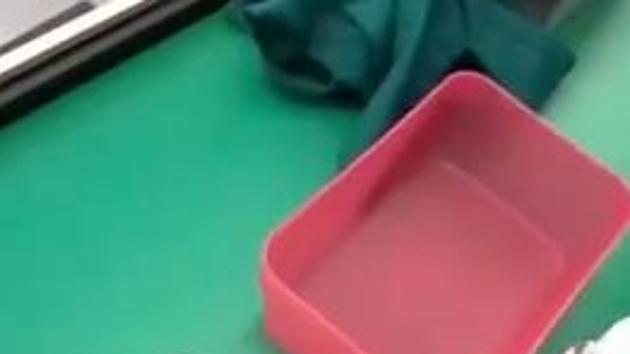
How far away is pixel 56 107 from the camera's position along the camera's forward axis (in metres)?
0.465

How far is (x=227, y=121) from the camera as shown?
1.586 ft

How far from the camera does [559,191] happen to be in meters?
0.450

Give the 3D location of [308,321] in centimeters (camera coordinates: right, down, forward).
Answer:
(-0.3, 6.6, 35.2)

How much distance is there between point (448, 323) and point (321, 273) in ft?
0.250

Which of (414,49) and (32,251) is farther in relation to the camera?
(414,49)

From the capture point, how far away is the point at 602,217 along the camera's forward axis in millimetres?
438

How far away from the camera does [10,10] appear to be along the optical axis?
1662 mm

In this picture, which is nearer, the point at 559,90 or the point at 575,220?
the point at 575,220

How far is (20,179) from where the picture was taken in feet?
1.416

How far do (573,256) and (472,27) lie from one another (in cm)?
15.5

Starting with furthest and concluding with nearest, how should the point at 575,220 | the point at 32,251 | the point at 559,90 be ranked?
1. the point at 559,90
2. the point at 575,220
3. the point at 32,251

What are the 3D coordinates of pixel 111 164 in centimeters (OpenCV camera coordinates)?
(-11.6, -0.6, 44.9)

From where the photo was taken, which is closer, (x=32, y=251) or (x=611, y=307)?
(x=32, y=251)

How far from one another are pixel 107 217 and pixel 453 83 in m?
0.207

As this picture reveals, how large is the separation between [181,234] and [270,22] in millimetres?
139

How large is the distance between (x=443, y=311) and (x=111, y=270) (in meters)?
0.183

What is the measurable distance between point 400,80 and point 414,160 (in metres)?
0.051

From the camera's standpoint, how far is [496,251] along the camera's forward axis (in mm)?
461

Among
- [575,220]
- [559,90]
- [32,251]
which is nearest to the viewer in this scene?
[32,251]

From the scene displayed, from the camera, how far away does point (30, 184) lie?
0.430 metres

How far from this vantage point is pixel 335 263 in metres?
0.436

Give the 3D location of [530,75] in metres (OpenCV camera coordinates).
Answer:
(0.135, -0.062, 0.501)
